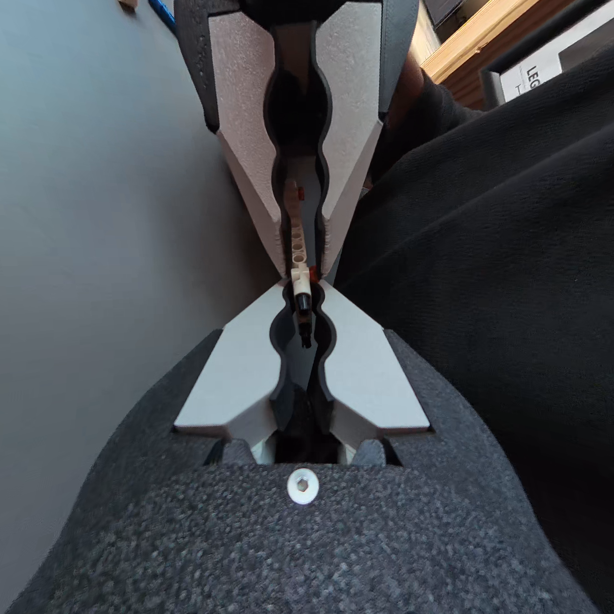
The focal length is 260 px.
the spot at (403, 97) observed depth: 0.213 metres
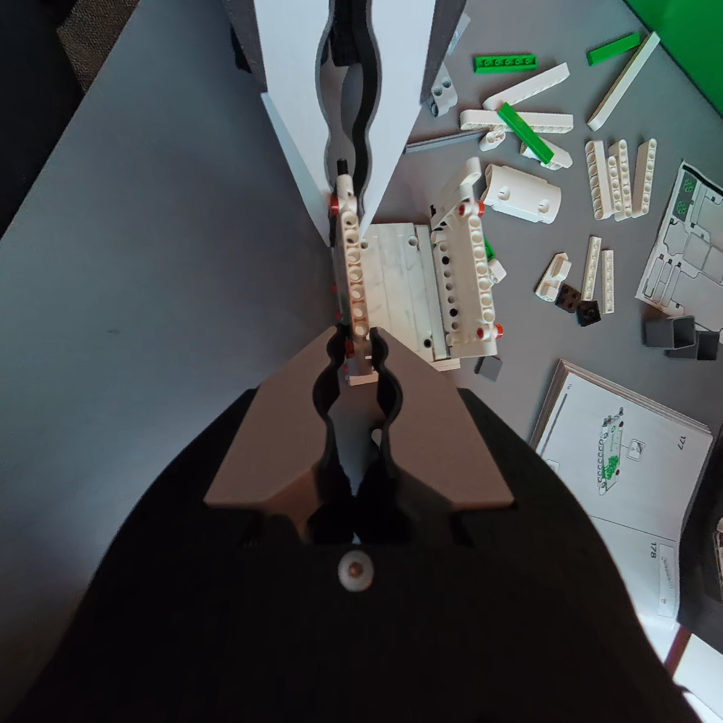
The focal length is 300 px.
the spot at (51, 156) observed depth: 0.152 metres
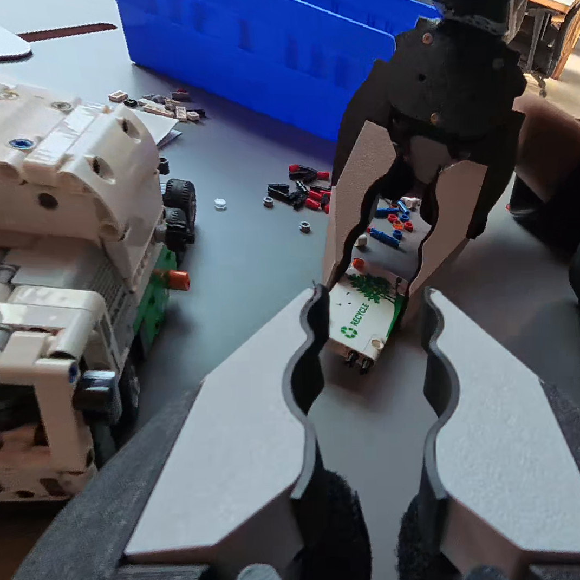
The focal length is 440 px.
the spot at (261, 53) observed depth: 0.429 metres
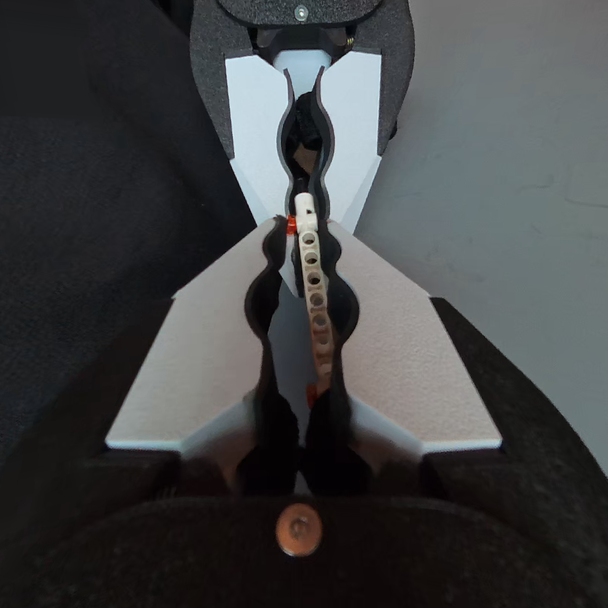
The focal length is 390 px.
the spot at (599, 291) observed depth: 0.120 metres
